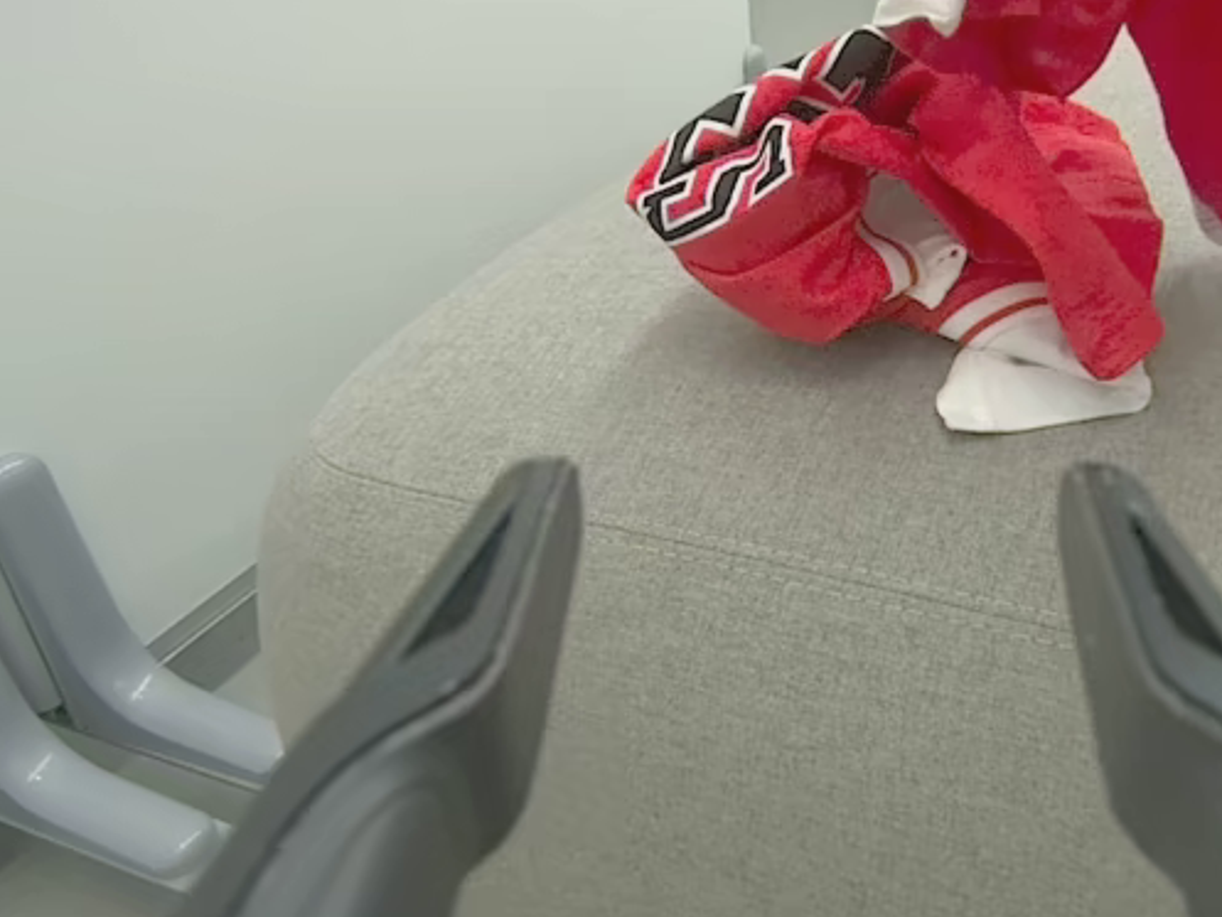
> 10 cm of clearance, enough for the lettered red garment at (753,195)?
Yes
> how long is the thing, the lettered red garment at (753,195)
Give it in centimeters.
About 17 cm
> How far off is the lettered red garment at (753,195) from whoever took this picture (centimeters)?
About 39 cm
